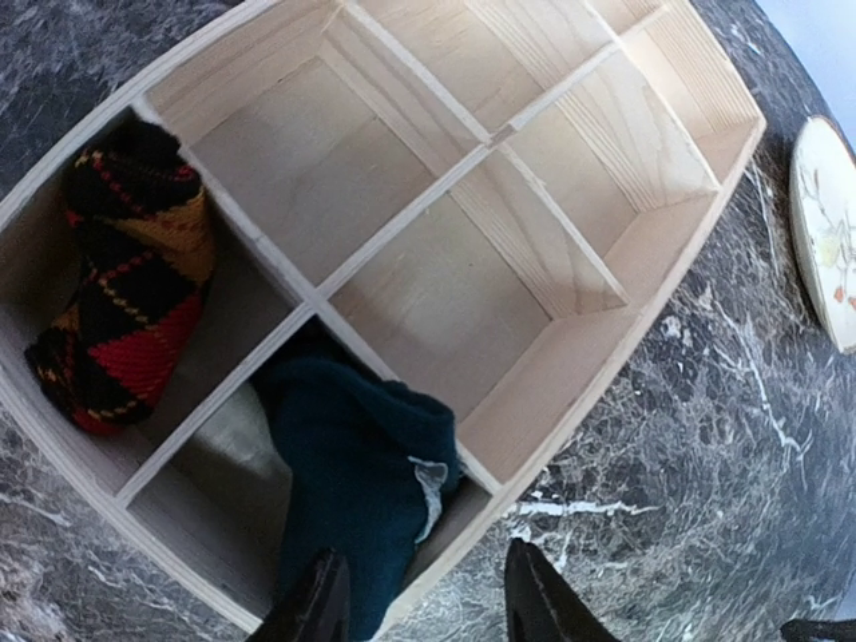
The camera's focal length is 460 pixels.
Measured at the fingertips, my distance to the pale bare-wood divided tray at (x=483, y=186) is 13 cm.
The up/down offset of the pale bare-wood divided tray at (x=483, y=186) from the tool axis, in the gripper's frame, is 6 cm up.
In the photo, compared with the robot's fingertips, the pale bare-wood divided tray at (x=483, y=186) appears higher.
